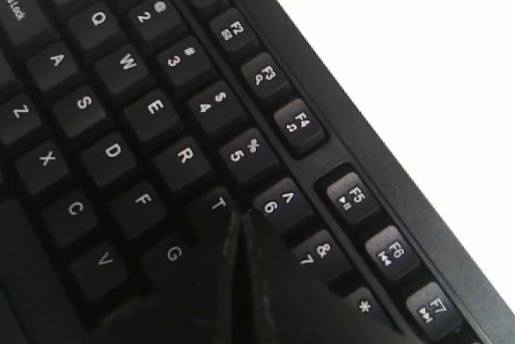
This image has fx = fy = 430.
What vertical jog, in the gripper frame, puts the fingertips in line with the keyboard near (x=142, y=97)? up 3.8 cm
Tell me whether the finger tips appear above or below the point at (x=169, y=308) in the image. above
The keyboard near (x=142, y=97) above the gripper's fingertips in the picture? yes
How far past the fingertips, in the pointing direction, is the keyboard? approximately 3.9 cm
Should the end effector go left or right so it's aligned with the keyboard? left
